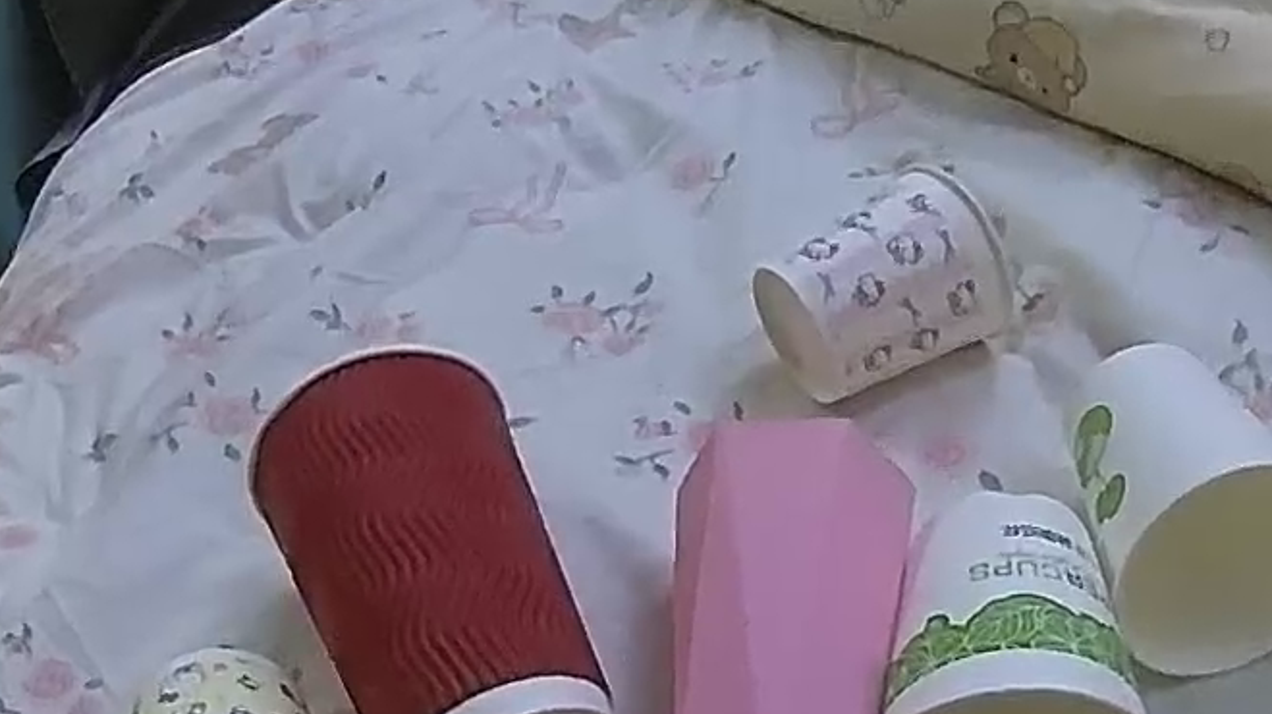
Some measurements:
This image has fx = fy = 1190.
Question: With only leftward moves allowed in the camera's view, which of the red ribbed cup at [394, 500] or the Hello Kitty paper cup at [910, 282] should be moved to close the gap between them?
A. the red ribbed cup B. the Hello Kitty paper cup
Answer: B

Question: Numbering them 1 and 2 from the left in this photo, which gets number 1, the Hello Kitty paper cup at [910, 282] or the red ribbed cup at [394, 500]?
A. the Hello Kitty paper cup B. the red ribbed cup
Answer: B

